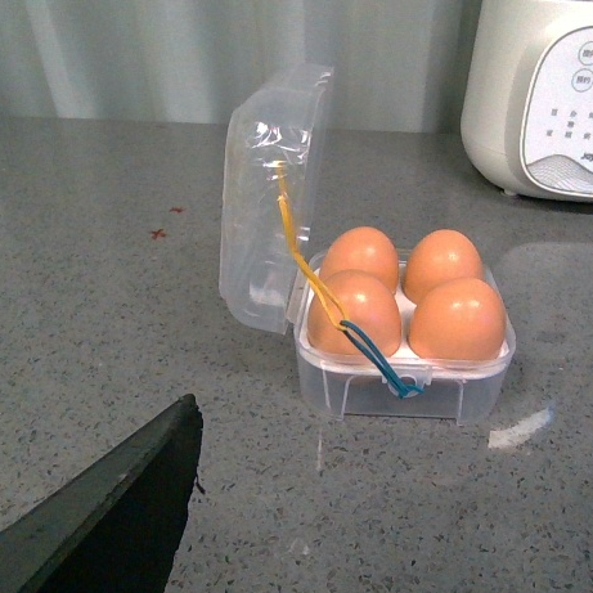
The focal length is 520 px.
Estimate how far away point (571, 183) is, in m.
0.434
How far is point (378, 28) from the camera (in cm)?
62.1
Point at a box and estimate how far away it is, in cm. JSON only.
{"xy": [278, 127], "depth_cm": 16.4}
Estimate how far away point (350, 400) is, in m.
0.229
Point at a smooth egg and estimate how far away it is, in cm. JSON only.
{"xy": [458, 323], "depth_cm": 21.3}
